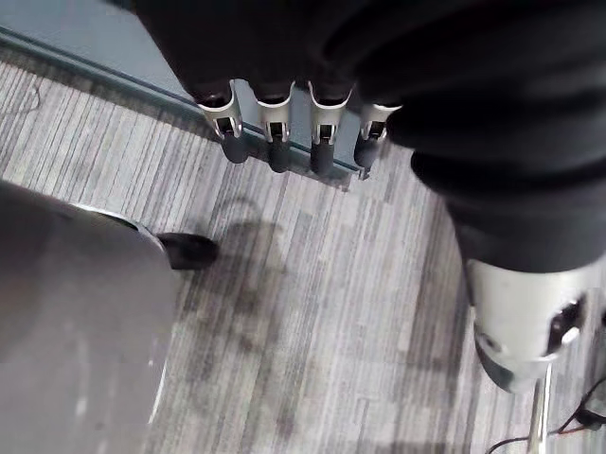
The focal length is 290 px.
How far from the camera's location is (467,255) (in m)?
0.13

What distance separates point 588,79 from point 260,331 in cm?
63.4

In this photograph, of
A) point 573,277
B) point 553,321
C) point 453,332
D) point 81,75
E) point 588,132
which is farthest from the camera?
point 453,332

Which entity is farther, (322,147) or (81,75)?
(81,75)

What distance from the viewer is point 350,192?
699 mm

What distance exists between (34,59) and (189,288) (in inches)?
21.09

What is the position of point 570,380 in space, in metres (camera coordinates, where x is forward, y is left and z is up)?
(0.884, -0.808, -0.453)

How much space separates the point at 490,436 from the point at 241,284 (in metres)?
0.78

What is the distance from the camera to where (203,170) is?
24.41 inches

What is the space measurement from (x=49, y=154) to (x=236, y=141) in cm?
62.8

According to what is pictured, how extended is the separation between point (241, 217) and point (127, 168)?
0.24 metres

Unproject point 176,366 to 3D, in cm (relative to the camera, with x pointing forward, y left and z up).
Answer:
(57.0, 26.9, -26.1)

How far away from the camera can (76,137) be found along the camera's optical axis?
0.56 metres

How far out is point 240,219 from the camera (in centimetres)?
63.4

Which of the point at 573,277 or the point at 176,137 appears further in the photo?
the point at 176,137

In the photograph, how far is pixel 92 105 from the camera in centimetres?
57.5

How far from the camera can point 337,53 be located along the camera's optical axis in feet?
0.22

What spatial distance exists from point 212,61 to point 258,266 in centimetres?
57.5

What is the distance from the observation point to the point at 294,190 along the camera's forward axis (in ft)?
2.20

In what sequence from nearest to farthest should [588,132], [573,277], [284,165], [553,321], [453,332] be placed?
[588,132] < [573,277] < [553,321] < [284,165] < [453,332]

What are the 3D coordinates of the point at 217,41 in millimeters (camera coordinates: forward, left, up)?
(74, 24, 50)

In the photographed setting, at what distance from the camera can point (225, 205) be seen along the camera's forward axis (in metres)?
0.63
